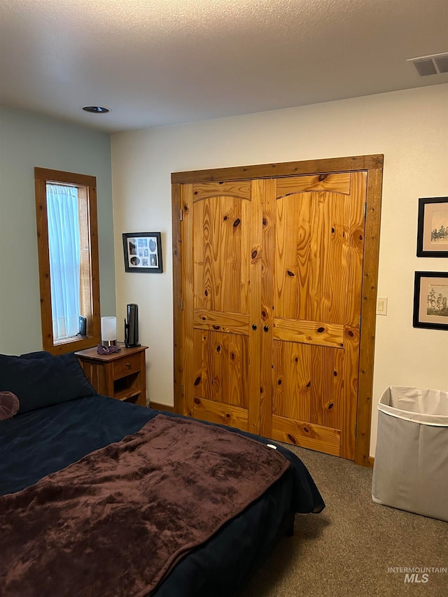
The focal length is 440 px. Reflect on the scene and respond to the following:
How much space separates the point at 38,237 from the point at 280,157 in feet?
6.50

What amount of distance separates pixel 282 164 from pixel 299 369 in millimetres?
1572

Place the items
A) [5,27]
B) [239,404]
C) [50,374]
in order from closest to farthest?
[5,27] < [50,374] < [239,404]

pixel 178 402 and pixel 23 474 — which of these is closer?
pixel 23 474

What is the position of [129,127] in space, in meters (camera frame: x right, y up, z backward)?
(-0.83, 1.49, -3.85)

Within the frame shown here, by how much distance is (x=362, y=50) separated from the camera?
7.27 feet

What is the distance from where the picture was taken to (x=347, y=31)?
6.58 ft

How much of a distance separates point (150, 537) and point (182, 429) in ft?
2.89

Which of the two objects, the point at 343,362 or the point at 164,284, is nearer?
the point at 343,362

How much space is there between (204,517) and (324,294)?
6.40 feet

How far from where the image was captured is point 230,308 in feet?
12.1

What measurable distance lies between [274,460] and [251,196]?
6.77ft

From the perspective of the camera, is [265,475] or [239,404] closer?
[265,475]

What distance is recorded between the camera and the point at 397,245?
2.96 m

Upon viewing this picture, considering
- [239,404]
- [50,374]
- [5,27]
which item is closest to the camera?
[5,27]

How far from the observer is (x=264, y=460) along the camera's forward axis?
2188 millimetres

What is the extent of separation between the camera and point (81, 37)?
2.07m

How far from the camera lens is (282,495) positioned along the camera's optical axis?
83.7 inches

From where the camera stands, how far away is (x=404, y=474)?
8.73ft

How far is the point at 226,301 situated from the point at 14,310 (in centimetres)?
165

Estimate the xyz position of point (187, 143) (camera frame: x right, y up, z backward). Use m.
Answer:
(-0.31, 1.32, -3.74)

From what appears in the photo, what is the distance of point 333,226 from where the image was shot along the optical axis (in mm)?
3178

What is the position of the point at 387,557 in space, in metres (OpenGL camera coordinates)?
(0.86, -1.35, -2.30)
